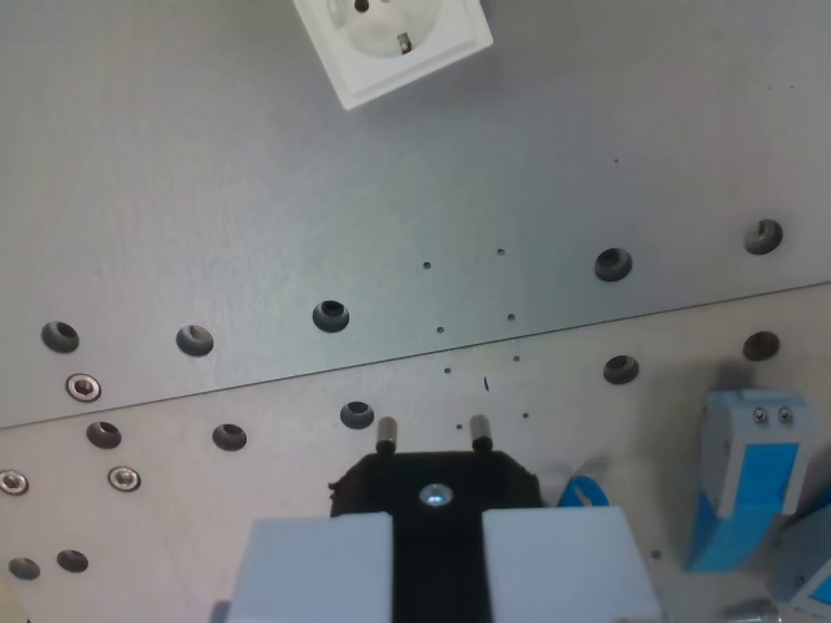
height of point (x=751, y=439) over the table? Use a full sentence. Measured up from the table, point (x=751, y=439) is at 41 millimeters.
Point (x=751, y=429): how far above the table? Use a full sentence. Relative to the table, the height of point (x=751, y=429) is 40 millimeters.
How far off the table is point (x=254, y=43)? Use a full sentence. Point (x=254, y=43) is 0 millimeters above the table.
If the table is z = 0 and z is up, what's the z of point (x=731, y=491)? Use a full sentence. Relative to the table, the height of point (x=731, y=491) is 40 millimeters.
